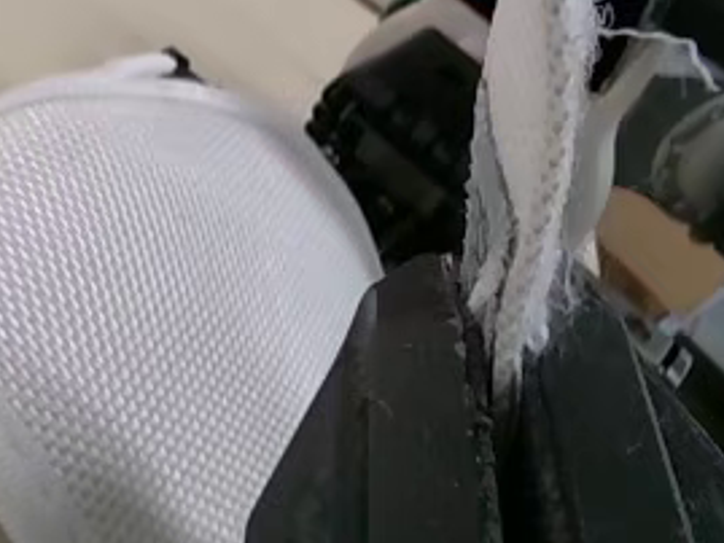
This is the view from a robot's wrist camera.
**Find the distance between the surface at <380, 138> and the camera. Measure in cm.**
19.9 centimeters

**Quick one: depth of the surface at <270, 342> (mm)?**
137 millimeters

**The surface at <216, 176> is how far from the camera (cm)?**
15.0 centimeters

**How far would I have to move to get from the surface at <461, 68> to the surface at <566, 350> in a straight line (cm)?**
14.1 centimeters

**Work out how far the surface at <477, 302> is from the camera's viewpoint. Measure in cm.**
8.0 centimeters

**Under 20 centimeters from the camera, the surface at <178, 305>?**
yes

